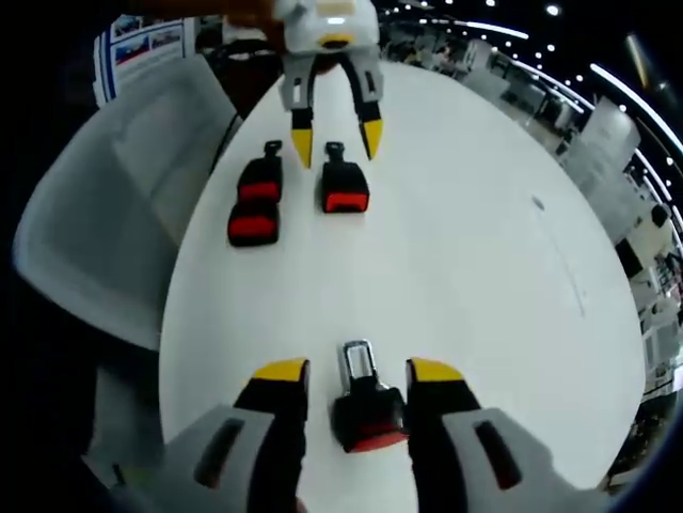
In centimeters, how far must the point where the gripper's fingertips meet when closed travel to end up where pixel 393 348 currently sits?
6.3

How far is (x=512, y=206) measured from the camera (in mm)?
314

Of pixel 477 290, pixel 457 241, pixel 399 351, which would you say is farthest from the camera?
pixel 457 241

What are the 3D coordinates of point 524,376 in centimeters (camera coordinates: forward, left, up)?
(16.7, -19.3, -12.7)

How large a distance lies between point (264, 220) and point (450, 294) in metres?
0.195

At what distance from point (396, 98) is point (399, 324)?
0.620 m

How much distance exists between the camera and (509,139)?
0.546m

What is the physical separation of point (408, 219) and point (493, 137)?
547mm

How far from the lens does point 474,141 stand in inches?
17.21

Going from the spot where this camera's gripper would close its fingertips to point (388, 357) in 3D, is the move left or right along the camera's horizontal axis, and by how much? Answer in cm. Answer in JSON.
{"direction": "right", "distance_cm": 2.9}

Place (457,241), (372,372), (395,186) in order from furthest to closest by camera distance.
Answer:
1. (395,186)
2. (457,241)
3. (372,372)

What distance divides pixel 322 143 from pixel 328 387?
331 millimetres

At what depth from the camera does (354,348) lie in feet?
0.571

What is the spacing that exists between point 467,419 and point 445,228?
0.783ft

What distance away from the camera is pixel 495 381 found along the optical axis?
0.542ft

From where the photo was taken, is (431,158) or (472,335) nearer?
(472,335)

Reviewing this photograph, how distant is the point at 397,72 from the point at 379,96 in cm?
104.9

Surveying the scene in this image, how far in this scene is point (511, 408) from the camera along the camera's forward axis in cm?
14.8

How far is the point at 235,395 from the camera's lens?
140 millimetres

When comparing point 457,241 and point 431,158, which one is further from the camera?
point 431,158

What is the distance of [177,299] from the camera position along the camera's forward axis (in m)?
0.171

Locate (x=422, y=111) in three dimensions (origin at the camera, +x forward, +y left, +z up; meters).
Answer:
(0.484, -0.194, 0.398)

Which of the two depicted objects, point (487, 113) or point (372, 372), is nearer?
point (372, 372)

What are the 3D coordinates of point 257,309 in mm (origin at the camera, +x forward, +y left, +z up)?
(181, 79, -42)

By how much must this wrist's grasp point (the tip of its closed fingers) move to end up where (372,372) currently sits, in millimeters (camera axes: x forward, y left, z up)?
(29, -14, -22)

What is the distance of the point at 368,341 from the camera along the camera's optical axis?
7.02 inches

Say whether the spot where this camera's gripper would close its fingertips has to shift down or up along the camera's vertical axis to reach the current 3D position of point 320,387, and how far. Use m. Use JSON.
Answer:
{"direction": "down", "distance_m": 0.036}
